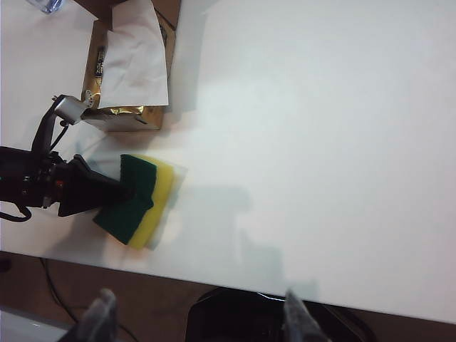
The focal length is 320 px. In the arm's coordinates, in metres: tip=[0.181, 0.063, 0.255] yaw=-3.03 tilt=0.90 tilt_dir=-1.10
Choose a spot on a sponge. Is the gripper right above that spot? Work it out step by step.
Sponge: pixel (140, 201)
Spot straight below the gripper: (328, 275)
Gap right in the image ≈ -0.207 m
Gap up in the image ≈ 0.076 m
Image right, in the arm's axes = (cos(yaw), sin(yaw)) = (cos(-3.03), sin(-3.03)) = (-0.994, -0.111)
Image up, in the arm's axes = (-sin(yaw), cos(yaw)) = (0.111, -0.994)
Move = gap right · image right + gap up · image up = -0.207 · (-0.994, -0.111) + 0.076 · (0.111, -0.994) = (0.214, -0.053) m
Target = tip + move = (0.181, 0.063) + (0.214, -0.053) = (0.395, 0.010) m
Distance to move = √(0.214² + (-0.053)²) = 0.220 m
Lined up (within 0.02 m)? 0.220 ≥ 0.02, so no
